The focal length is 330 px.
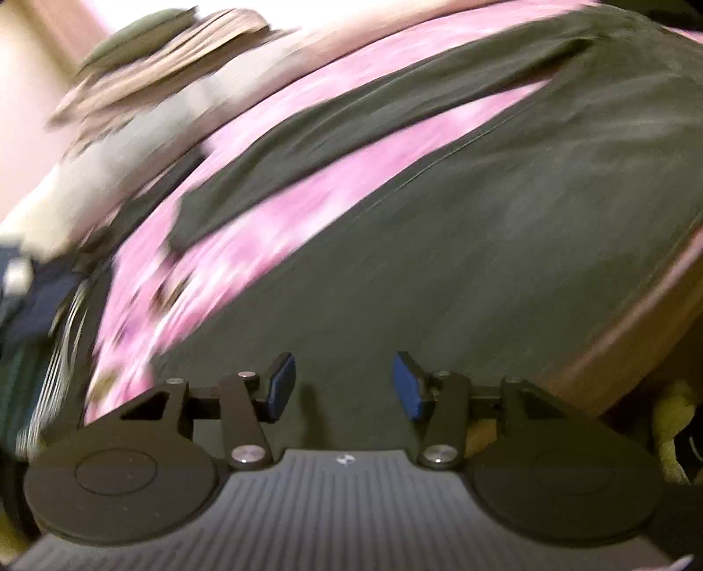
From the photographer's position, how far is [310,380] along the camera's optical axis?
0.620ft

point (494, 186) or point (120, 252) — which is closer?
point (494, 186)

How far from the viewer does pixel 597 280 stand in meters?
0.14

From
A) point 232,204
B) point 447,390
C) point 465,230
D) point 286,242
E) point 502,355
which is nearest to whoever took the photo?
point 447,390

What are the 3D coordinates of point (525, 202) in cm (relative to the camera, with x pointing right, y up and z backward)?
(11.8, 5.5, -18.7)

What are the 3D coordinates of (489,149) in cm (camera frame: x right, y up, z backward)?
(11.9, 11.2, -23.5)

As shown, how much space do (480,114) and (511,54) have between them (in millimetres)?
164

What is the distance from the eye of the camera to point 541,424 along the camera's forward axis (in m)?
0.06

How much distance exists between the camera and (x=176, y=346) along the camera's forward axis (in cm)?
26.8

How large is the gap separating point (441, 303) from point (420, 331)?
2.0cm

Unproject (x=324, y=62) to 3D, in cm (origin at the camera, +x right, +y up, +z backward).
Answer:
(-4.7, 49.2, -59.6)

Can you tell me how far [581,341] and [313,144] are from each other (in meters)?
0.34

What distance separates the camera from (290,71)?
59.5 cm

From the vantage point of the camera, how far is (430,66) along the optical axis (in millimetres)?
349

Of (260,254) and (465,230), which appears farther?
(260,254)

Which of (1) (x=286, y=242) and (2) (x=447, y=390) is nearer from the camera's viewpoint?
(2) (x=447, y=390)

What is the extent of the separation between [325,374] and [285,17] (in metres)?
0.89

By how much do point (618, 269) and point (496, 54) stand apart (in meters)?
0.35

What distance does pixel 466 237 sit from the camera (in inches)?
7.64

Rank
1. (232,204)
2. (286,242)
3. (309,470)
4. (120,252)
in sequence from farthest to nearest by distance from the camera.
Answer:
(120,252) > (232,204) > (286,242) > (309,470)

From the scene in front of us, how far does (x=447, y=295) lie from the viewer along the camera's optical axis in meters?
0.18

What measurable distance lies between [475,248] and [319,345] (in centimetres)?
11.3

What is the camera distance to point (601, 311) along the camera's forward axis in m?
0.13
